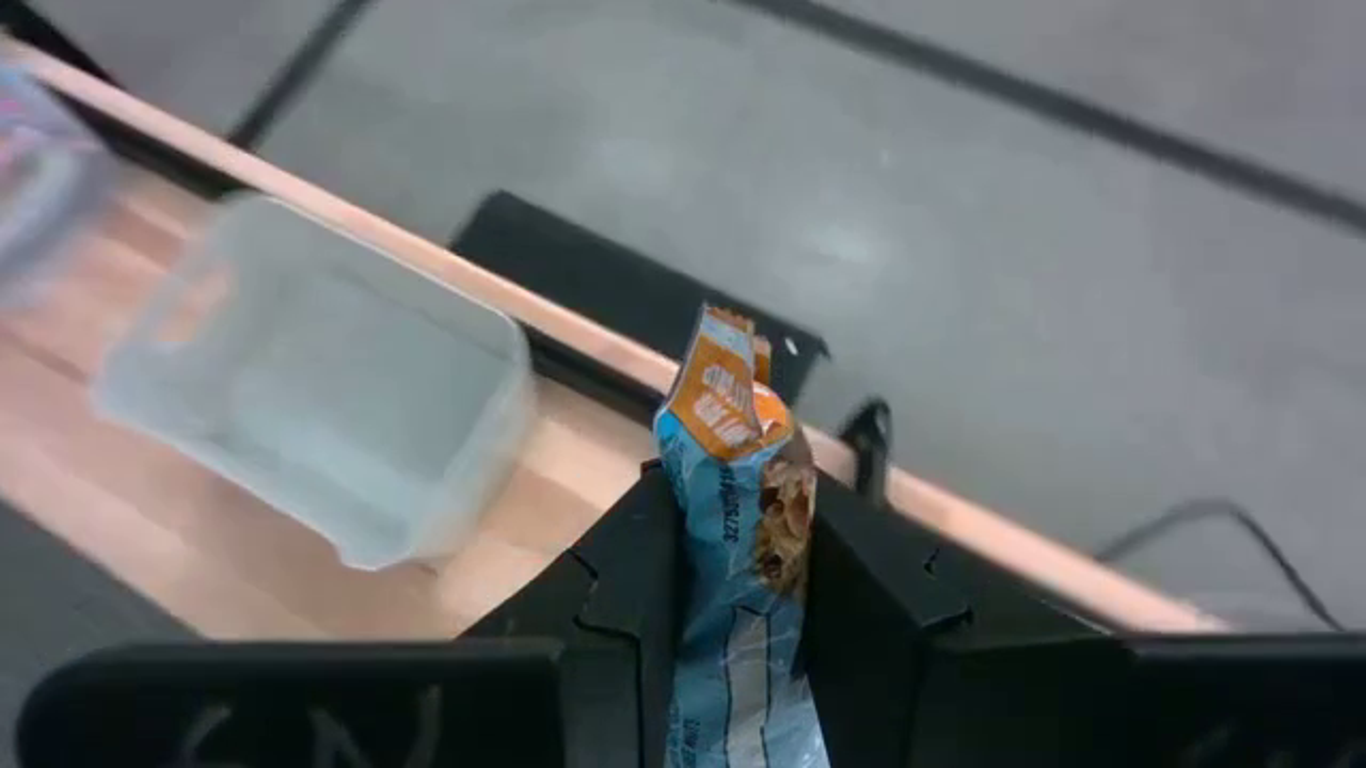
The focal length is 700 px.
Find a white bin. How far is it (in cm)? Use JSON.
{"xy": [338, 393], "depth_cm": 42.0}
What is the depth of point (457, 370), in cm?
42.0
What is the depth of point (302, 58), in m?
1.591
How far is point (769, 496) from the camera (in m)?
0.085
